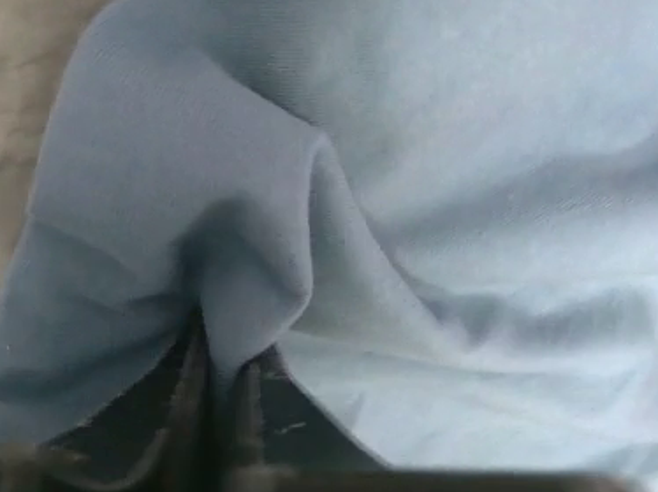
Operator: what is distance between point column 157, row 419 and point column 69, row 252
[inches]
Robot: about 1.8 in
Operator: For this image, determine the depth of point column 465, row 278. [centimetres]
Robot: about 16.8 cm
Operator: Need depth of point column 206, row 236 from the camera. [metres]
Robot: about 0.122 m
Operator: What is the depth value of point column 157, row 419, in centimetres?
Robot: about 8.8 cm
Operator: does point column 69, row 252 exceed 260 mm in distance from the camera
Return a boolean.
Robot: false
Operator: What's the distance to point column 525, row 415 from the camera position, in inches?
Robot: about 8.5 in
